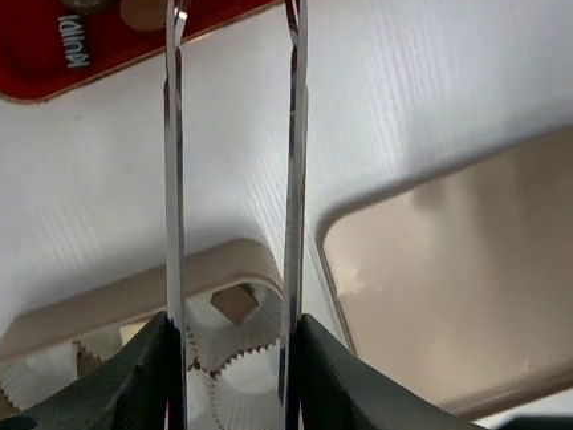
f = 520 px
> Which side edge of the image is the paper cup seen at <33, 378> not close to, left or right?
right
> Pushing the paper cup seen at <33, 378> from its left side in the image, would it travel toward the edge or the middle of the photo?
the middle
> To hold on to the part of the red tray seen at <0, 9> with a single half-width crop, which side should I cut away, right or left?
right
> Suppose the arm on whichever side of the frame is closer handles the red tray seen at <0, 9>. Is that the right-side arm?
no
